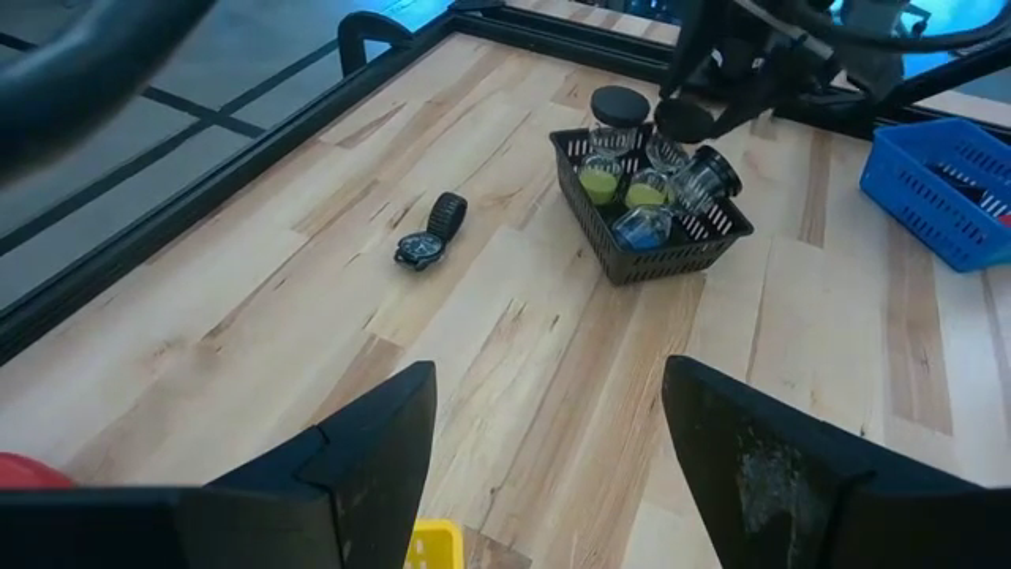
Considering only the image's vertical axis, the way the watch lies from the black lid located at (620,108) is down.
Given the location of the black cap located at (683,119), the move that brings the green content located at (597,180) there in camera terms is 5.4 cm right, 3.4 cm up and 5.7 cm back.
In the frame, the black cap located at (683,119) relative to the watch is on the right.
